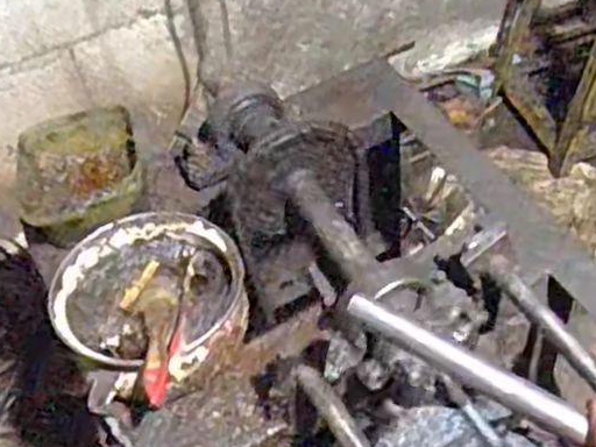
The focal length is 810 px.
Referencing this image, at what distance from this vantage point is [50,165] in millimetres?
926

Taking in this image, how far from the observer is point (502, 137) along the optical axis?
1.972m

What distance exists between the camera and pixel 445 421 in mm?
945

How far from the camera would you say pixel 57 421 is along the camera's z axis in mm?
1526

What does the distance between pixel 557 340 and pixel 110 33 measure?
3.684 ft

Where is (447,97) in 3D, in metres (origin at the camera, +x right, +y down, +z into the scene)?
(0.357, -0.301, 1.915)

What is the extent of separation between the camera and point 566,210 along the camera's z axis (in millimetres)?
1741

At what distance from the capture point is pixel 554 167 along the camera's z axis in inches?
70.44

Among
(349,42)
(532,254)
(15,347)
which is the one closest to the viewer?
(532,254)

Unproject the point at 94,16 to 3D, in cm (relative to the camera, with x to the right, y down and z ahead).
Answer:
(-37.4, -38.1, 150.5)

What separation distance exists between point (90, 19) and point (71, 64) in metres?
0.097

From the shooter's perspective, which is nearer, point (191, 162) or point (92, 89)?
point (191, 162)

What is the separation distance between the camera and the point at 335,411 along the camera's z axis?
660mm

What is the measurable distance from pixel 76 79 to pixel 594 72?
3.305 feet

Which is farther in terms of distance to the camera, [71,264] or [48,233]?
[48,233]

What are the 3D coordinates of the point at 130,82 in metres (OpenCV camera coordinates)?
(-0.330, -0.280, 1.612)

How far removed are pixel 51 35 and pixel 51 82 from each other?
0.095 metres

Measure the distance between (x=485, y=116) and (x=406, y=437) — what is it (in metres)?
1.185

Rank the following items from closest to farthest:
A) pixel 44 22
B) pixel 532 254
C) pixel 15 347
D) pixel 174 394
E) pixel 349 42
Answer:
pixel 174 394 → pixel 532 254 → pixel 44 22 → pixel 15 347 → pixel 349 42

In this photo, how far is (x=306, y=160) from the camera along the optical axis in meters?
0.822

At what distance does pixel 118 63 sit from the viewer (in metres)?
1.583

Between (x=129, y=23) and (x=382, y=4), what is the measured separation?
0.581m

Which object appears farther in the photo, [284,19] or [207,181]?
[284,19]
